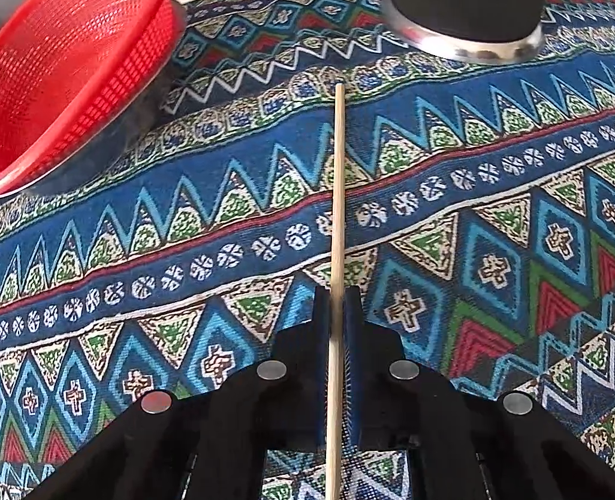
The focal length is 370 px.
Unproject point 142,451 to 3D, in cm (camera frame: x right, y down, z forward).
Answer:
(-3.1, 3.9, 5.7)

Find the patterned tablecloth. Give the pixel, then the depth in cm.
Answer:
[515,188], 14.3 cm

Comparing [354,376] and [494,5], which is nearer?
[354,376]

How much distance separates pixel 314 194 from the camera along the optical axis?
0.155 metres

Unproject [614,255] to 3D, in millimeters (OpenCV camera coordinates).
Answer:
(134, 7, 121)

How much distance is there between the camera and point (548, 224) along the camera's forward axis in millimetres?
134

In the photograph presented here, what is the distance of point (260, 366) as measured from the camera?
0.083m

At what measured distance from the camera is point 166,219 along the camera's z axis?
0.535ft

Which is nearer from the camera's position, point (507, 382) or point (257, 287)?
point (507, 382)

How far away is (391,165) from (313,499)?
0.139m

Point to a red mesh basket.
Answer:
[65, 56]

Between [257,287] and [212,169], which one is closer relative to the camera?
[257,287]

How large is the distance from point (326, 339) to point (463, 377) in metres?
0.058

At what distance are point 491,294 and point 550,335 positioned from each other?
30 millimetres

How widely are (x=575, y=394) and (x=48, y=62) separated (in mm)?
366

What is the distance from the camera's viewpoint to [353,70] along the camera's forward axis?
18.7 centimetres

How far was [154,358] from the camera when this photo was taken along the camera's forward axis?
0.136 meters

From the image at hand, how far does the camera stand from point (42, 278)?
0.161m

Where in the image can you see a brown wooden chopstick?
[338, 188]

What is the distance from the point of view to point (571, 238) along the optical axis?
5.07 inches
